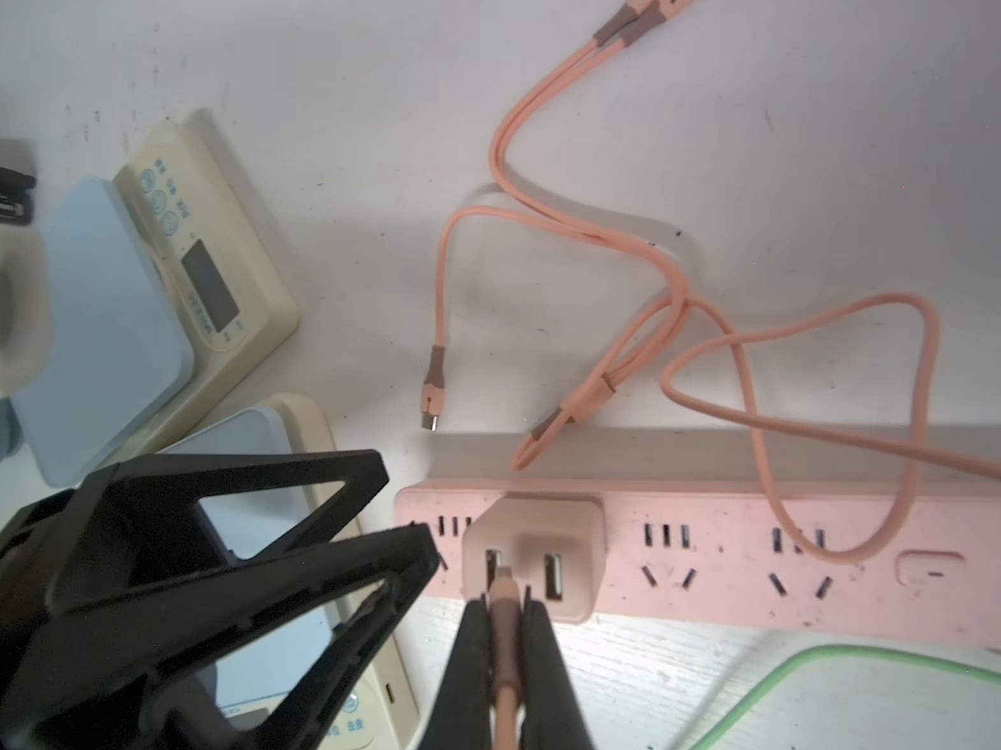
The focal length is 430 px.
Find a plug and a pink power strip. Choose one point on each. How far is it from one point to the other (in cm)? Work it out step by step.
Plug: at (536, 535), depth ≈ 13.5 cm
Pink power strip: at (979, 578), depth ≈ 13.6 cm
Difference in the image plane ≈ 14.2 cm
Depth difference = 13.6 − 13.5 = 0.1 cm
Total distance = √(difference in the image plane² + depth difference²) = √(14.2² + 0.1²) = 14.2 cm
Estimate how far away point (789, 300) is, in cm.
17.2
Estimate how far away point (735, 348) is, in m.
0.18
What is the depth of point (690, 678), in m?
0.18
